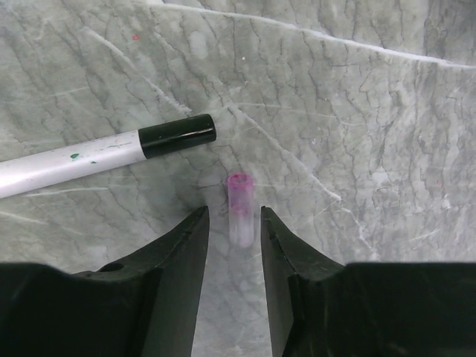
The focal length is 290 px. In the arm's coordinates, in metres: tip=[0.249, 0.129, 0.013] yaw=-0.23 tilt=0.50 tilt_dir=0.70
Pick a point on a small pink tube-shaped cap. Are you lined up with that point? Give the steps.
Small pink tube-shaped cap: at (240, 187)
Where the gripper would land: (230, 208)
Error right in the picture ~ 0.005 m
Error up in the picture ~ 0.011 m
Picture right, in the arm's axes = (cos(yaw), sin(yaw)) = (cos(-0.23), sin(-0.23)) = (0.974, -0.228)
Picture up, in the arm's axes = (-sin(yaw), cos(yaw)) = (0.228, 0.974)
Move = error right * picture right + error up * picture up = 0.005 * (0.974, -0.228) + 0.011 * (0.228, 0.974) = (0.007, 0.010) m
Target = tip + move = (0.249, 0.129) + (0.007, 0.010) = (0.256, 0.139) m
Distance to move = sqrt(0.007**2 + 0.010**2) = 0.012 m
Lined up (within 0.02 m)? 0.012 < 0.02, so yes
